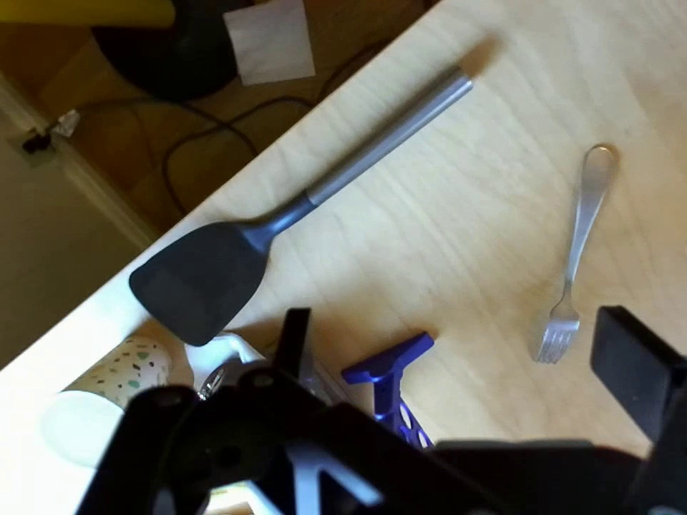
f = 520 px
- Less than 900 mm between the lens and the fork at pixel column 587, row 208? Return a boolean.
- true
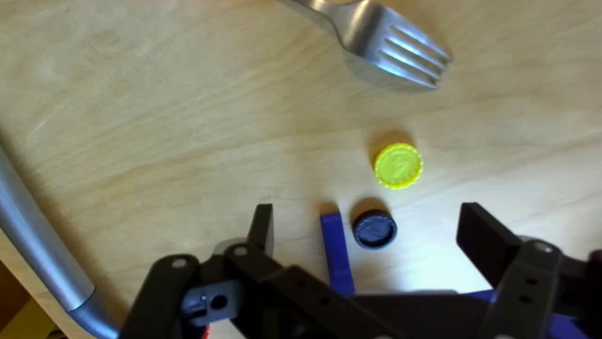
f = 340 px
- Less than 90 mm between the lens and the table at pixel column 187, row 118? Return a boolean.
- false
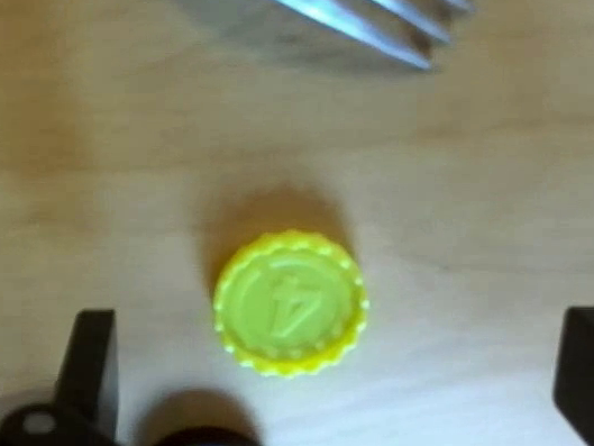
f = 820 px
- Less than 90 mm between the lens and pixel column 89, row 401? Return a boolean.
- false
